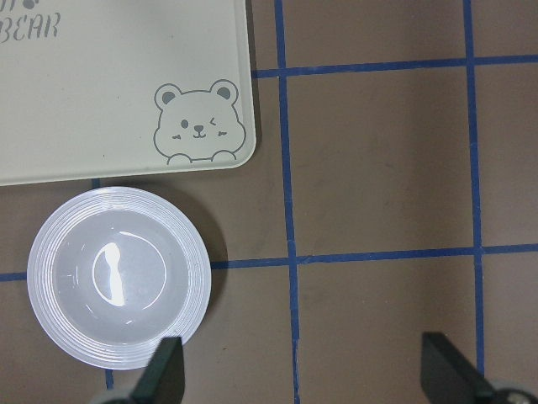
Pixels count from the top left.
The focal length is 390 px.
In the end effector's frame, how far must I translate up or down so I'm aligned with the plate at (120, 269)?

The gripper should go 59 millimetres down.

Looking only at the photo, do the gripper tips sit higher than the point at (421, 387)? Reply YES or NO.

YES.

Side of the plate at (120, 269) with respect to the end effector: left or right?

The answer is left.

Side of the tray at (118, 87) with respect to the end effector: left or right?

The answer is left.

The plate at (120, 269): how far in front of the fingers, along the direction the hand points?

Approx. 332 millimetres.

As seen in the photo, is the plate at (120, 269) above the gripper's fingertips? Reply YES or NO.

YES.

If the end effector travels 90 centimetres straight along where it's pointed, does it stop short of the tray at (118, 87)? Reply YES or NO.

NO.

